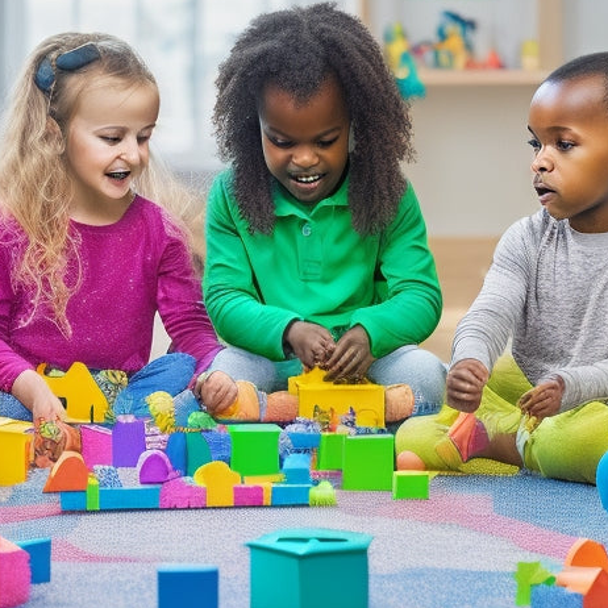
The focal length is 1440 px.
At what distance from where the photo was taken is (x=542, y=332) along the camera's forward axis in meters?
2.01

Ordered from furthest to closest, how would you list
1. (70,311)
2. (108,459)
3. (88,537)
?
(70,311) → (108,459) → (88,537)

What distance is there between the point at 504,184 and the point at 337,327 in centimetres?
257

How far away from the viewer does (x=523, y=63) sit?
4.44 meters

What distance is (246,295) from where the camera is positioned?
2195 mm

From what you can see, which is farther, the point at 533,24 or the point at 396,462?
the point at 533,24

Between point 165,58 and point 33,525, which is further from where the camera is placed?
point 165,58

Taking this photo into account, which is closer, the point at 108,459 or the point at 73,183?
the point at 108,459

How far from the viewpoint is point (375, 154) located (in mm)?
2171

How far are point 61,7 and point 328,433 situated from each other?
13.1 feet

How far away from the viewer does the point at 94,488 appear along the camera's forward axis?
157 cm

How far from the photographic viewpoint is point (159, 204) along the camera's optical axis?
93.3 inches

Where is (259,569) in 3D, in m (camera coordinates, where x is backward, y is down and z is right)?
(-1.15, 0.21, -0.04)

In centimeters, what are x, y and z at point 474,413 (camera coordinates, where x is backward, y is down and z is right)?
(-192, 15, 23)

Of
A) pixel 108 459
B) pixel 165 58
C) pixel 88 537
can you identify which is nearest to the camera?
pixel 88 537

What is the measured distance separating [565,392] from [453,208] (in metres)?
2.92

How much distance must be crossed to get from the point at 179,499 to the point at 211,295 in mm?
648

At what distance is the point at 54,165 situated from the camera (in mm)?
2188

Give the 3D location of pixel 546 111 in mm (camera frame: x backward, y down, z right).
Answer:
(-1954, -262, 330)

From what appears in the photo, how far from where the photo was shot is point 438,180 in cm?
464

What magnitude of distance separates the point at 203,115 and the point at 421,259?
11.5 ft

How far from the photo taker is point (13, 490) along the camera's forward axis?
171cm

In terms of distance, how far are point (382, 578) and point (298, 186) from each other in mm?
965
